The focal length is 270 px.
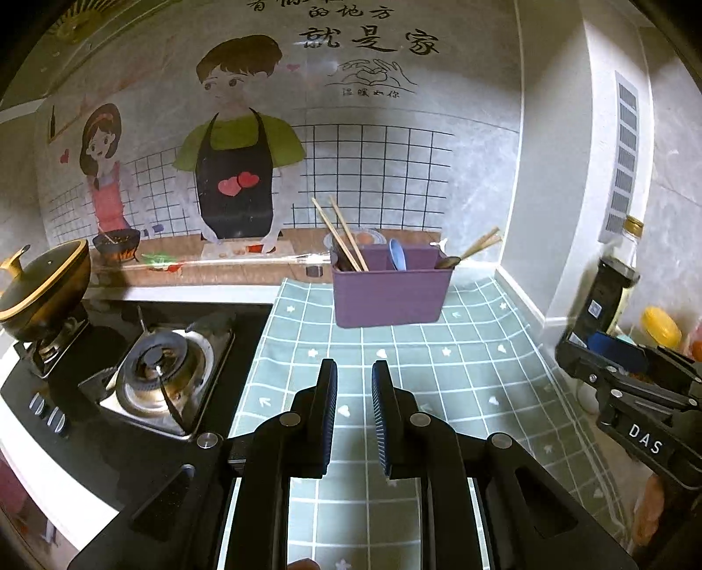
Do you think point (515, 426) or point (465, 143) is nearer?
point (515, 426)

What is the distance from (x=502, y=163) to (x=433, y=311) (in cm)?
32.0

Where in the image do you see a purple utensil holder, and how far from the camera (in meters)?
[391, 292], 0.406 meters

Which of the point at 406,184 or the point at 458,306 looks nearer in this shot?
the point at 406,184

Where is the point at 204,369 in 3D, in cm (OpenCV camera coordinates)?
(-21.2, 10.5, 33.7)

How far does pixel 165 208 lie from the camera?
45.7 centimetres

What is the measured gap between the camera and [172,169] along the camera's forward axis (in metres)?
0.413

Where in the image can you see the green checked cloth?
(395,373)

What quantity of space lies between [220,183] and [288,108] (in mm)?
189

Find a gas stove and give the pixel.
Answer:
(162, 377)

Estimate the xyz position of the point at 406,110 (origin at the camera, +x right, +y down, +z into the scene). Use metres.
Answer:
(0.093, -0.317, 0.373)

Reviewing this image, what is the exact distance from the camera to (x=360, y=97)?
0.362m

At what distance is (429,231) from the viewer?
0.498 m

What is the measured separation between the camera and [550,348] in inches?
14.95

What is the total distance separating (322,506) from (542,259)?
1.563ft

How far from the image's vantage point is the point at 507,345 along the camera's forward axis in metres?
0.392

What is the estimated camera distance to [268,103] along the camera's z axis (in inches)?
14.27

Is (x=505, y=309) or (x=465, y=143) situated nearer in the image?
(x=465, y=143)

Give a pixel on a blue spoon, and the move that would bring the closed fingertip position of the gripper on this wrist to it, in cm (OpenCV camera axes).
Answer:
[397,254], offset (7.6, -10.4, 31.0)

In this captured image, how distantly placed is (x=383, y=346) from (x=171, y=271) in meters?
0.501

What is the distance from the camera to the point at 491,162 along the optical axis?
41.5 centimetres

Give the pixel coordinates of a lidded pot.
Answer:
(44, 285)
